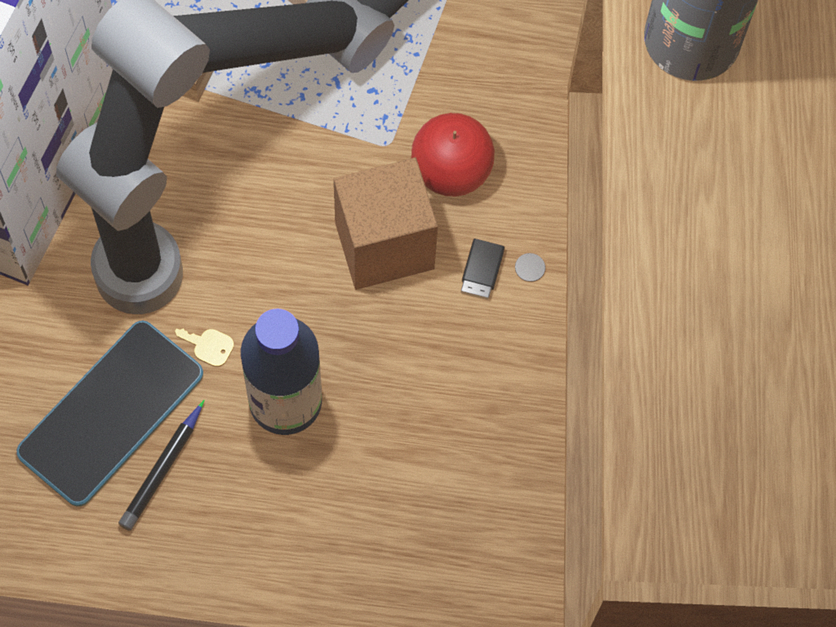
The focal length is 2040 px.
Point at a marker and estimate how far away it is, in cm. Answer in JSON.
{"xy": [159, 470], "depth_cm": 154.5}
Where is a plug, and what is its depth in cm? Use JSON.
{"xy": [482, 269], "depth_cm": 161.2}
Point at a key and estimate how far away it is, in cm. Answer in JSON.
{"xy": [209, 345], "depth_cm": 159.1}
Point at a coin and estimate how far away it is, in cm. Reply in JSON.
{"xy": [530, 267], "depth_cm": 162.1}
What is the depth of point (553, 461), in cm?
156.7
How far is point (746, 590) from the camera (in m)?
1.250
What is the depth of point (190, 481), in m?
1.555
